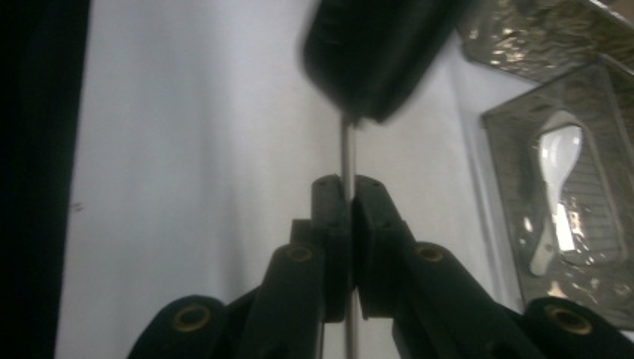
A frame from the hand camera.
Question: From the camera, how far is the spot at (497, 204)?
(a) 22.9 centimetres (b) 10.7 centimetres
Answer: a

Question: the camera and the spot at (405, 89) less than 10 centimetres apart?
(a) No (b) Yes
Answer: b

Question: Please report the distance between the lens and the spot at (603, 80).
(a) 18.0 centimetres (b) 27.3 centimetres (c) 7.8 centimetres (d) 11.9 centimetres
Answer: a

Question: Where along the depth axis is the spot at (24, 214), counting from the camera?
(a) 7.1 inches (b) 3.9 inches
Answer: b

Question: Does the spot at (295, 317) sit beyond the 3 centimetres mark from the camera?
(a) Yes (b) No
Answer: a

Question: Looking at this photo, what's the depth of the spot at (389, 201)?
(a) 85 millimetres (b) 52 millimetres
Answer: a

